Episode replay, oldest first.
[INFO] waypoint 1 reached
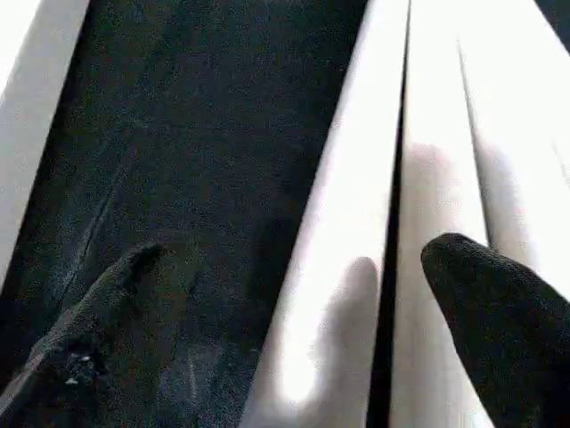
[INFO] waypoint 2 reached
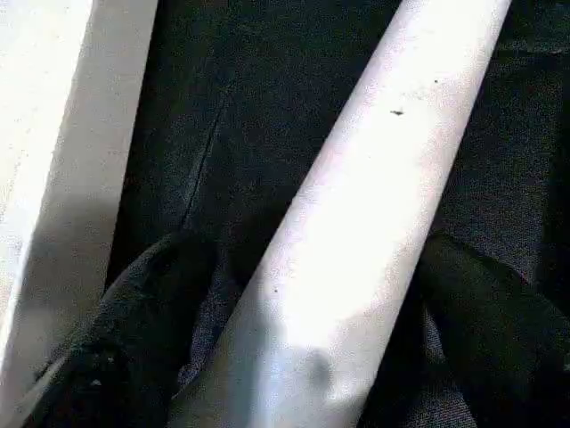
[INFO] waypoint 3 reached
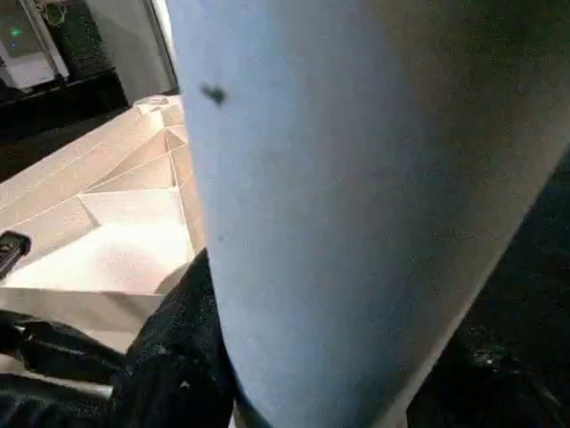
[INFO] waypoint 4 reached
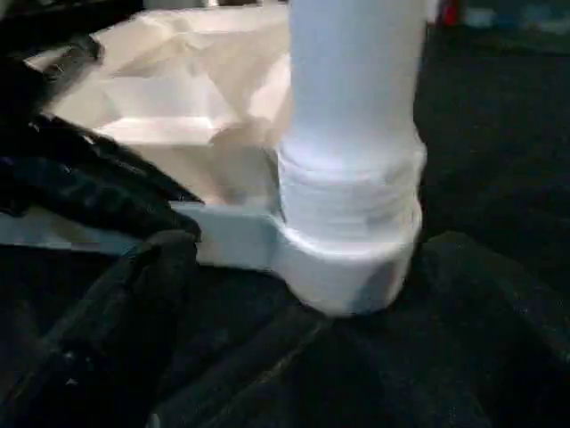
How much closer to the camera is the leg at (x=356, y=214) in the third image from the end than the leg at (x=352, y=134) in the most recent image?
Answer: 2.4 cm
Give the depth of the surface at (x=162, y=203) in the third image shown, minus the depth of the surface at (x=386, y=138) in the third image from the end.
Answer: 20.8 cm
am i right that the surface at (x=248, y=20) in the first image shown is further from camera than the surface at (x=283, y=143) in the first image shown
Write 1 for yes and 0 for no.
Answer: 1
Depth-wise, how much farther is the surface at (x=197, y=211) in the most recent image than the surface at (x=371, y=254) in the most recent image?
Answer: 2.5 cm
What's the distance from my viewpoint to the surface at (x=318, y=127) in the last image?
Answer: 11.3 cm
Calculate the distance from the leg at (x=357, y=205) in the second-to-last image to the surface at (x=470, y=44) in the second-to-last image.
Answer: 2.1 cm
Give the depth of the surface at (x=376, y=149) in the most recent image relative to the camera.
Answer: 11.3 cm
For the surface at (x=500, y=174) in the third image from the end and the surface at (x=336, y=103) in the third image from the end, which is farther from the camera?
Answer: the surface at (x=336, y=103) in the third image from the end
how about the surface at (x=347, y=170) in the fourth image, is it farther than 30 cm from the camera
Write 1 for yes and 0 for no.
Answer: 0
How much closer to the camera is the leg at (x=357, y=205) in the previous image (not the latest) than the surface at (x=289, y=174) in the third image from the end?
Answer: 10.1 cm
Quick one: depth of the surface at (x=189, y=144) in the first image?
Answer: 20.9 cm
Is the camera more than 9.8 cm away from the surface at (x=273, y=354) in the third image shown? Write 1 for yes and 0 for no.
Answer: 0
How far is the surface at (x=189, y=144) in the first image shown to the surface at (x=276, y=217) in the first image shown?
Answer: 7.0 cm
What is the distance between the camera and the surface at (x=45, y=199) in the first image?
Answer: 18.4 cm
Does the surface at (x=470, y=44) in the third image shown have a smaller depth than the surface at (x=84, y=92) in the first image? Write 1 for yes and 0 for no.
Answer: 1
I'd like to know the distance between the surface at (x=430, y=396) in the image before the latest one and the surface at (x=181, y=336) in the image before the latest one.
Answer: 5.4 cm
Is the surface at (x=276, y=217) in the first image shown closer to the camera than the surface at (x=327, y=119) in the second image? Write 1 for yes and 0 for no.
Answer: 0
